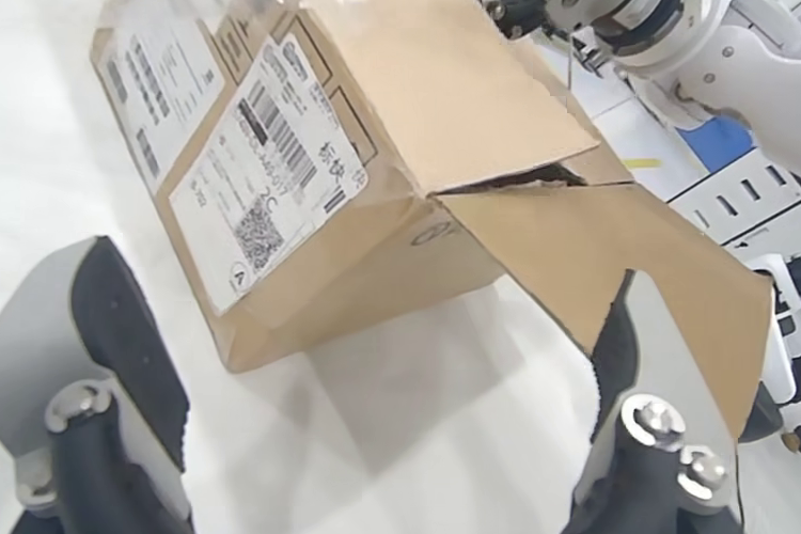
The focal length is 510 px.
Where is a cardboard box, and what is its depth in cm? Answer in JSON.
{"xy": [341, 169], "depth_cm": 20.1}
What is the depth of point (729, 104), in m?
0.350
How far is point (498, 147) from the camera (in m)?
0.225
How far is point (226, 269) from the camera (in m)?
0.257
